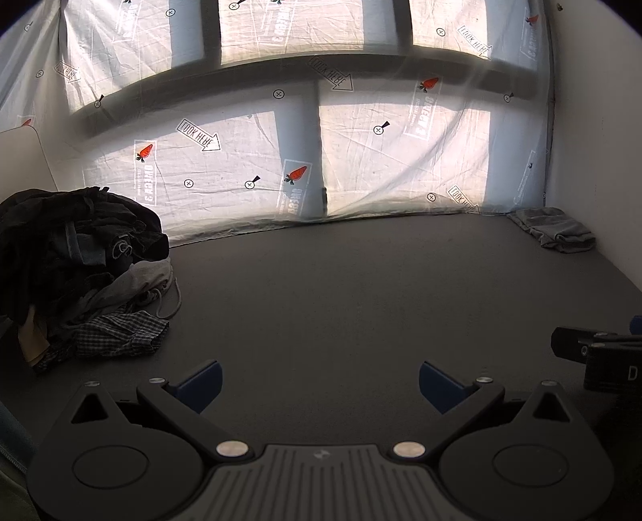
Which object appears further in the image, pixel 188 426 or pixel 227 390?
pixel 227 390

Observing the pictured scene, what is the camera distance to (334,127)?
765 mm

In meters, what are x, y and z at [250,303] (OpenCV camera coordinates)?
(-0.148, 0.026, 0.621)

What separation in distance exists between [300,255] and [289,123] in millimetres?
385

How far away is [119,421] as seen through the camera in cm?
6.2

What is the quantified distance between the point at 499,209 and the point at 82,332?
51.60 inches

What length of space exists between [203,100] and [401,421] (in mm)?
899

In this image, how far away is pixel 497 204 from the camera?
92.7 cm

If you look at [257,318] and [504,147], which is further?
[504,147]

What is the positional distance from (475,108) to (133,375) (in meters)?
1.154

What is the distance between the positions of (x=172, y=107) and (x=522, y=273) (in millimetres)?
1059

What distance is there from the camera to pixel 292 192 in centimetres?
88.3

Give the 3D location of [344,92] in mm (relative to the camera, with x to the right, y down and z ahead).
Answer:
(68, -560, 701)

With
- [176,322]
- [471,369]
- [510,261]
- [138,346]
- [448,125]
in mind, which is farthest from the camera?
[448,125]

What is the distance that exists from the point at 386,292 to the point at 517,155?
772mm

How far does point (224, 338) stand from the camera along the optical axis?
1.767ft

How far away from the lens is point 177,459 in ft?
0.175

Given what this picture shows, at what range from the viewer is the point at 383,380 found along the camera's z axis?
435mm

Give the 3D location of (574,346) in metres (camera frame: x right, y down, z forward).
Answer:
(0.148, 0.032, 0.125)

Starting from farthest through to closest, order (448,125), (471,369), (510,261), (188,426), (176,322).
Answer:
(448,125) → (510,261) → (176,322) → (471,369) → (188,426)

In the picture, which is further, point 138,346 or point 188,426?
point 138,346

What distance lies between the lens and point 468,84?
2.220 feet

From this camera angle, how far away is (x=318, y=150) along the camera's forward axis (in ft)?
2.641
